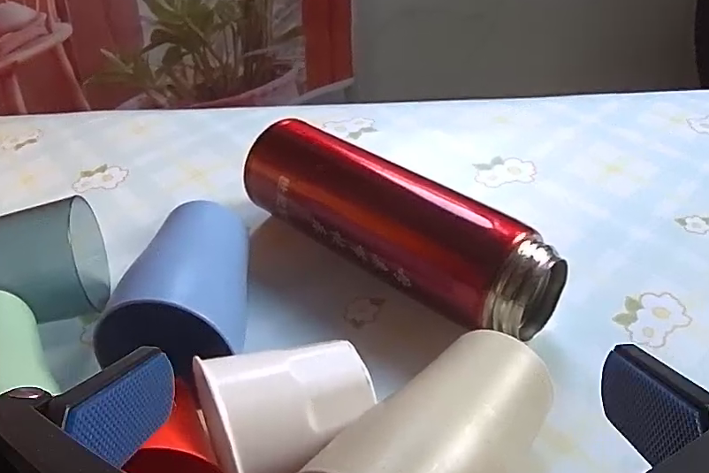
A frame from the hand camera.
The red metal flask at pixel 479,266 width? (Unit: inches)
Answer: 2.1 inches
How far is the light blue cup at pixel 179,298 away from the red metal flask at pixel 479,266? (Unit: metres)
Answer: 0.132 metres
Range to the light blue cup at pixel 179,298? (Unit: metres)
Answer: 0.259 metres
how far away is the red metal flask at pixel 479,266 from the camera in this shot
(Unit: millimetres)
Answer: 296 millimetres
